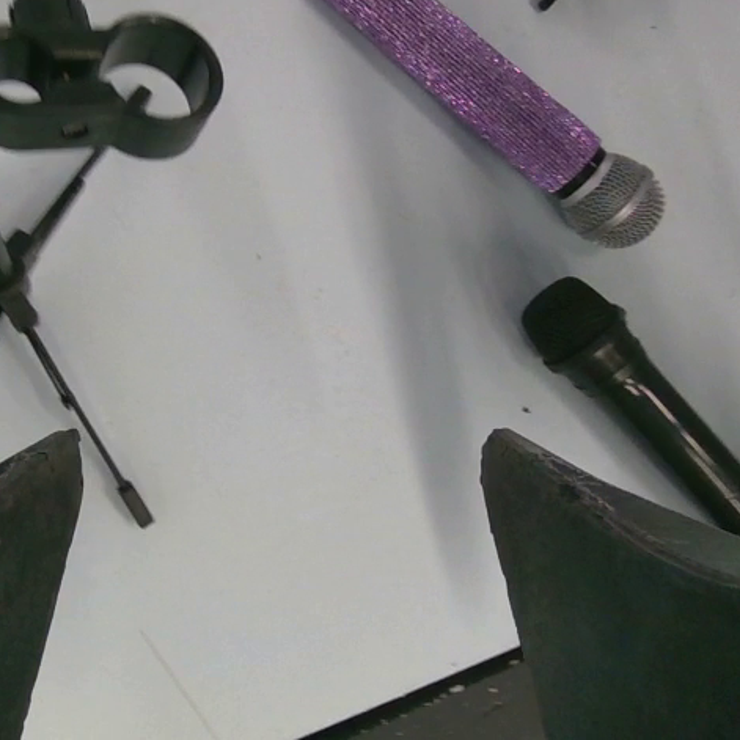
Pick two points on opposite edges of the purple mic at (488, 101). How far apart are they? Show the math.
True size ≈ 3.9 cm
Opposite edges: (469, 126), (516, 67)
Apparent size = √((516 - 469)² + (126 - 67)²) = 75 px
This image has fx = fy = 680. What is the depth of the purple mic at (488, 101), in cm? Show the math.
Distance = focal length · true size / apparent size = 680 · 3.9 / 75 = 35.4 cm
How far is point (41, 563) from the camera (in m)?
0.124
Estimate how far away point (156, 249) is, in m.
0.339
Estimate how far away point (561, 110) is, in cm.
37.4
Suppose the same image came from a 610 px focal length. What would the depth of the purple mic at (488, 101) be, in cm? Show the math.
Distance = focal length · true size / apparent size = 610 · 3.9 / 75 = 31.7 cm
